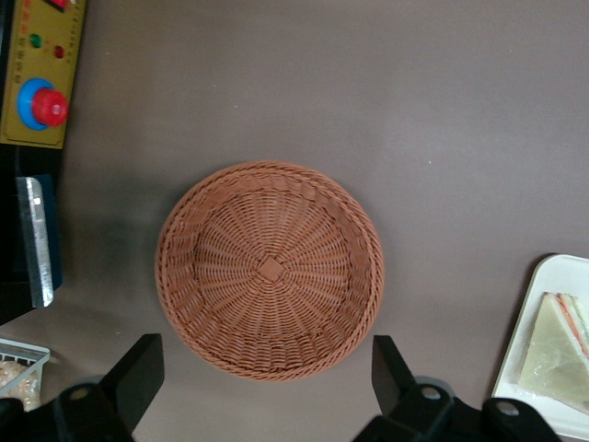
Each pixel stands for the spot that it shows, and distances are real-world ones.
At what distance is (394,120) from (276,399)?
443mm

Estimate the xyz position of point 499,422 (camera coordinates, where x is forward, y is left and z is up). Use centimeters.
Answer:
(9.0, -5.2, -5.0)

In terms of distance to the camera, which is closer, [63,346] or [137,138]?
[137,138]

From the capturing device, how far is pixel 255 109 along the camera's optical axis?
0.47m

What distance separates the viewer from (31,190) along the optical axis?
397 millimetres

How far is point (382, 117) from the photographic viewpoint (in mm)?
464

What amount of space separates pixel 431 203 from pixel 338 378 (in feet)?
0.95

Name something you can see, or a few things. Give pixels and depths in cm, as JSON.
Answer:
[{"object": "cream tray", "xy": [548, 266], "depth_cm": 48.5}, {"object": "round brown wicker basket", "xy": [269, 270], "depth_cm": 49.2}, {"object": "sandwich", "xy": [556, 351], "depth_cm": 48.7}]

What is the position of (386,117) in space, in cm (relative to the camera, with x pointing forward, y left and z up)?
(46.4, -11.7, 14.1)

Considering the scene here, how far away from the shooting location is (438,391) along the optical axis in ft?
0.34

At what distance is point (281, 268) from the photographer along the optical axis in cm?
49.0

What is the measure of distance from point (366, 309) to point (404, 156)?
8.15 inches

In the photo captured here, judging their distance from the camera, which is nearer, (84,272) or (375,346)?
(375,346)

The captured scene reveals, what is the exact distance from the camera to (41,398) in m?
0.57

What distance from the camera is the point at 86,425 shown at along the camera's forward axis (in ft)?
0.28

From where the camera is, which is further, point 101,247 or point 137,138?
point 101,247

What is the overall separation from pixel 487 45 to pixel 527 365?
442 millimetres

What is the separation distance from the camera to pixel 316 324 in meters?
0.50
